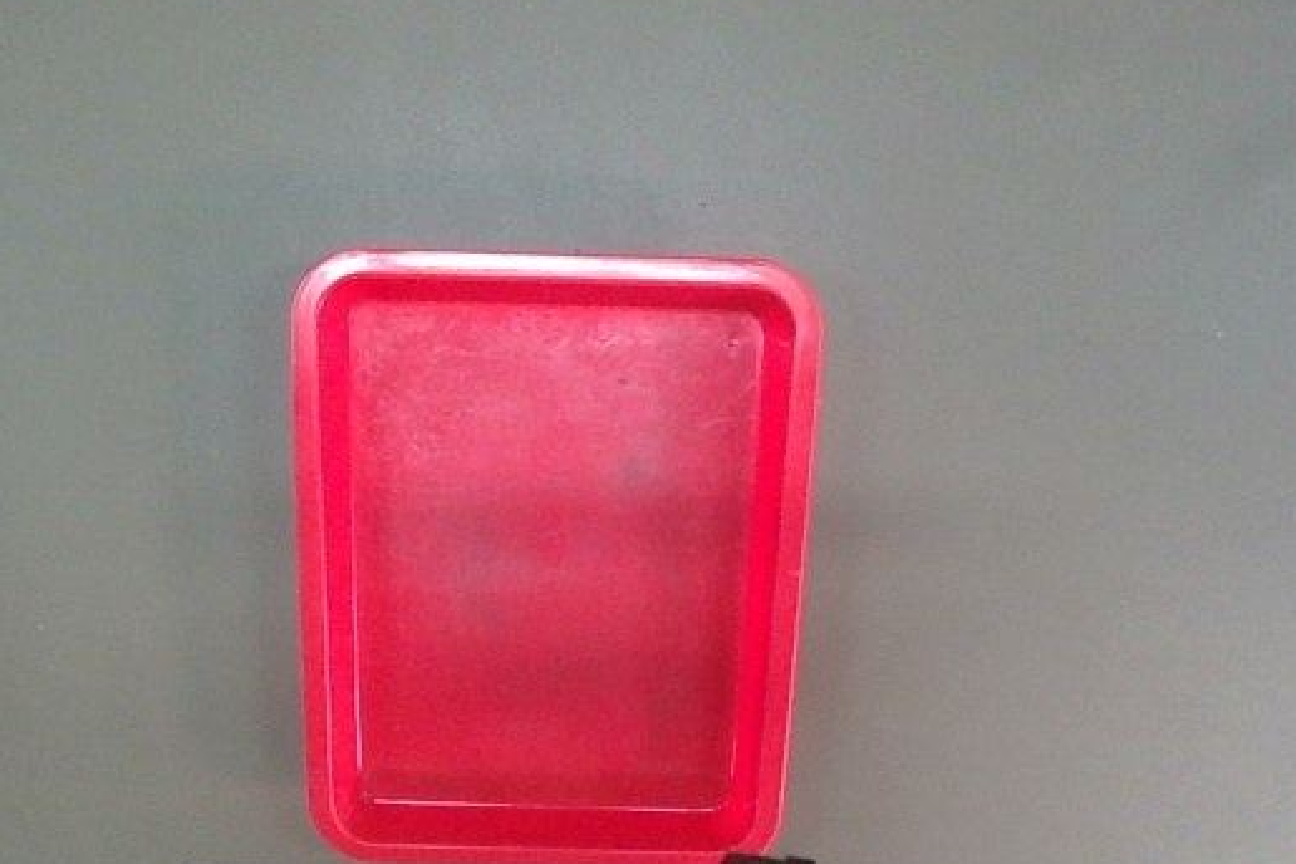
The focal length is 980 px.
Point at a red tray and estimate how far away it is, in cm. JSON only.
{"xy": [553, 450], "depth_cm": 52.4}
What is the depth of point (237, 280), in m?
0.506
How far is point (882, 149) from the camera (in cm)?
48.7
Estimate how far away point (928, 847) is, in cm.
57.7
